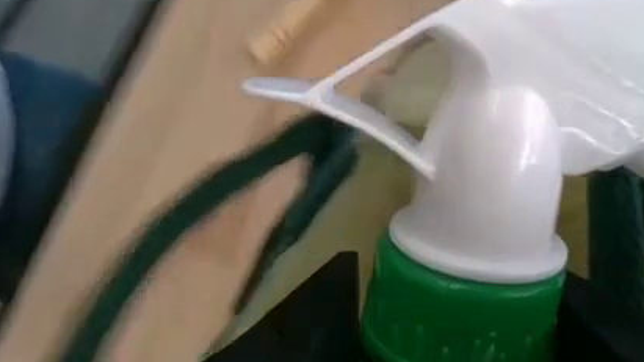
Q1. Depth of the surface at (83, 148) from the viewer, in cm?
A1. 37.1

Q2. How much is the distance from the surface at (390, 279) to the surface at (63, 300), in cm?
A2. 30.5

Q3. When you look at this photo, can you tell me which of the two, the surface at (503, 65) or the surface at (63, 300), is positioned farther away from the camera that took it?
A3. surface at (63, 300)

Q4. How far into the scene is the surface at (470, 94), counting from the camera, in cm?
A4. 7.1

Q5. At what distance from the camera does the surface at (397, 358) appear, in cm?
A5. 7.4

